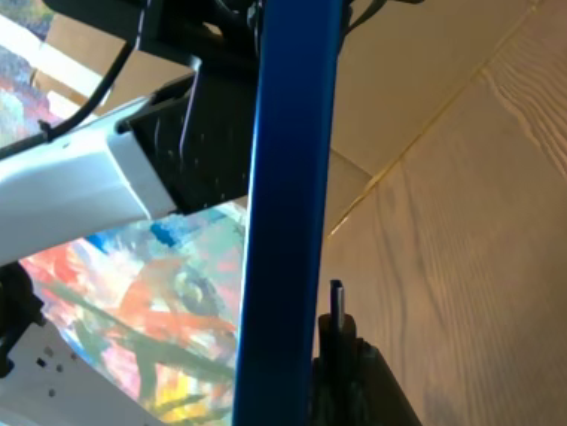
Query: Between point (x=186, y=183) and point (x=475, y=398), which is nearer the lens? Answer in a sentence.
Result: Point (x=186, y=183) is nearer the lens.
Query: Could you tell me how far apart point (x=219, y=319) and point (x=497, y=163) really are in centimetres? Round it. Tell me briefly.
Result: approx 75 cm
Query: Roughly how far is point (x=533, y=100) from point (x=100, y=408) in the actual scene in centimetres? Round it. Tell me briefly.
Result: 56 cm or so.
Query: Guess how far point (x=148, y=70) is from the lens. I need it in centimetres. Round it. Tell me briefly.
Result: 76 cm.
